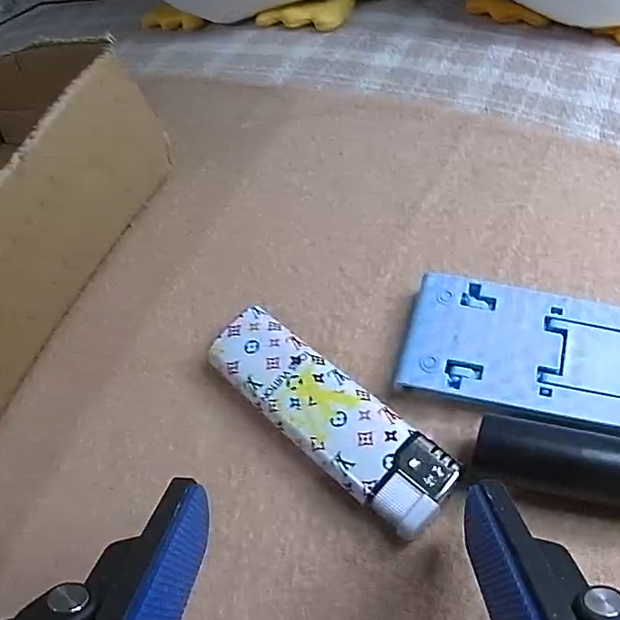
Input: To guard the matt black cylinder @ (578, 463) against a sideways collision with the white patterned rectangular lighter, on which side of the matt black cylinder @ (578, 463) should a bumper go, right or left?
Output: left
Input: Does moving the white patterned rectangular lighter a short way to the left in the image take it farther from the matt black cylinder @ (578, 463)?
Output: yes
